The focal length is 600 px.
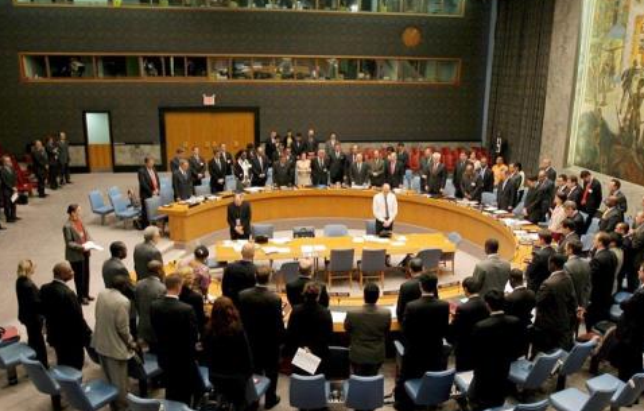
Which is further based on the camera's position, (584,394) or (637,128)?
(637,128)

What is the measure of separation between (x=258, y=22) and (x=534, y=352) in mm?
13620

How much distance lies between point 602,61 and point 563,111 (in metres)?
1.60

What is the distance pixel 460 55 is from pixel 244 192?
932 centimetres

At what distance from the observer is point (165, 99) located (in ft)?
57.7

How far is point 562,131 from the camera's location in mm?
14407

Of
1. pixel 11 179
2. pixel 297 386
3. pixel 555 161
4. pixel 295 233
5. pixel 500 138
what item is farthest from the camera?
pixel 500 138

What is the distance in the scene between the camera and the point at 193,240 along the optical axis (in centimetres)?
1135

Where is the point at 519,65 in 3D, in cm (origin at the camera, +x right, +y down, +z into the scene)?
(537, -380, 1637)

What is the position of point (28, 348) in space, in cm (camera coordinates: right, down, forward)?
(-311, 152, 640)

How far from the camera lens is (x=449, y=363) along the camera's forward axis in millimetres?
6803

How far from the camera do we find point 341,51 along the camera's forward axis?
1788 cm

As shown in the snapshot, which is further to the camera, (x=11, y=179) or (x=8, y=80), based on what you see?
(x=8, y=80)

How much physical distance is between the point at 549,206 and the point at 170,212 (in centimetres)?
673

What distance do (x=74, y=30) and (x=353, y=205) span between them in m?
9.48

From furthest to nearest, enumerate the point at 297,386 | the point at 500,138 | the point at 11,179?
1. the point at 500,138
2. the point at 11,179
3. the point at 297,386

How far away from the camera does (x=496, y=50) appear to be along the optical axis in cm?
1777

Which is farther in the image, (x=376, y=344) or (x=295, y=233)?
(x=295, y=233)

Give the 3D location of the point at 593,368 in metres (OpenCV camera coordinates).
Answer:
(2.97, 1.78, 6.44)

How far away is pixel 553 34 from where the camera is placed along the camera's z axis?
14747 mm

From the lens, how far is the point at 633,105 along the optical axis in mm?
11981

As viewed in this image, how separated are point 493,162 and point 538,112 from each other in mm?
2882

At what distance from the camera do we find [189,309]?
200 inches
